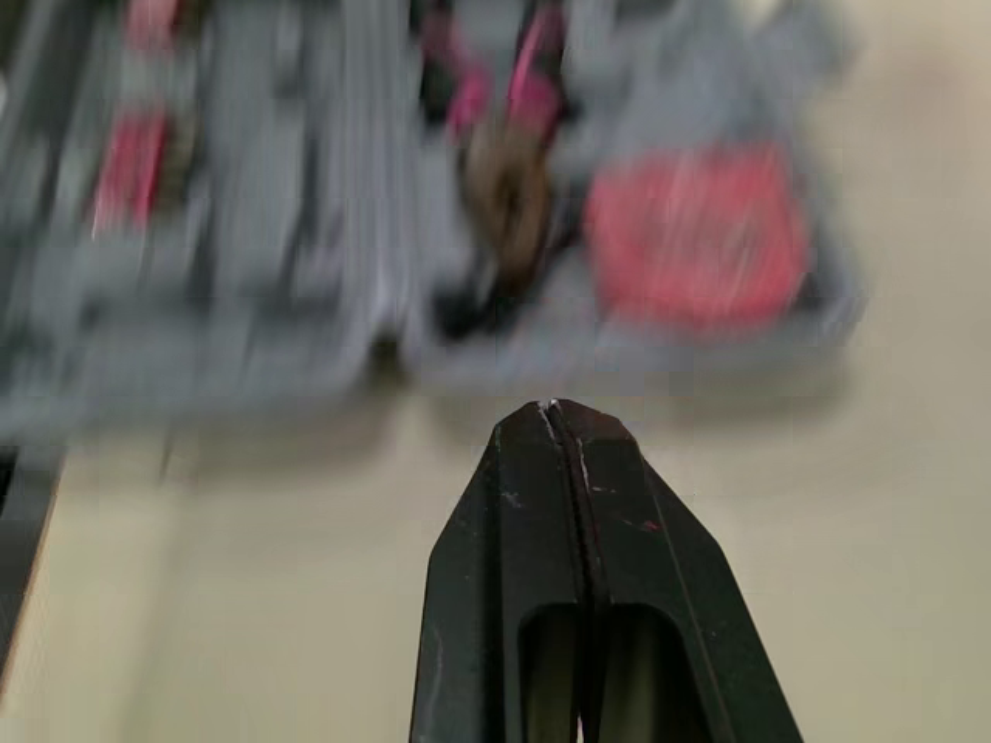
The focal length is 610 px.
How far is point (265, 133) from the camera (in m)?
0.196
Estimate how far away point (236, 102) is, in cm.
21.2
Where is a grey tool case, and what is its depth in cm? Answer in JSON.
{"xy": [318, 231], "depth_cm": 17.5}
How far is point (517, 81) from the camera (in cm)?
19.8
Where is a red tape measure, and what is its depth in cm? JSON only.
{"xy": [697, 236], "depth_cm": 16.4}
